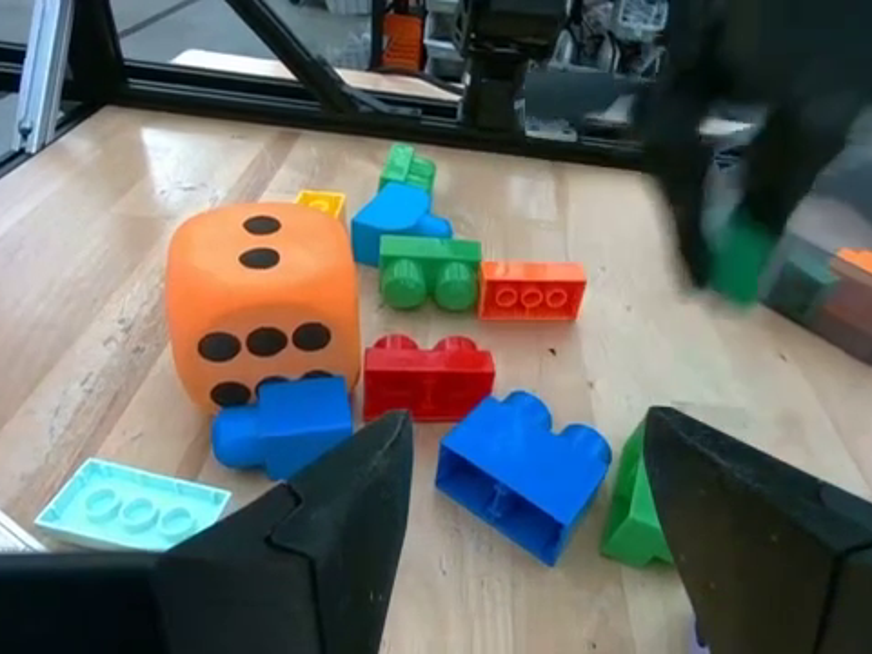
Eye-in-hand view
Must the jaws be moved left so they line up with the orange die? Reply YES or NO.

YES

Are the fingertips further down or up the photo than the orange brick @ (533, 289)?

down

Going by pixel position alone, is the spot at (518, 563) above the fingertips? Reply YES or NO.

NO

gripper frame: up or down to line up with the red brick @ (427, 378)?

down

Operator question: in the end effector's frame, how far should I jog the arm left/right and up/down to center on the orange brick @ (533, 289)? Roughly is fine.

0.03 metres to the right / 0.05 metres down

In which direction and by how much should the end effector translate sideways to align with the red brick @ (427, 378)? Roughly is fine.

0.03 metres to the left

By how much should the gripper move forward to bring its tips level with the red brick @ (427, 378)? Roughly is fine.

0.16 metres

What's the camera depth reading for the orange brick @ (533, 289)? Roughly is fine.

0.36 metres

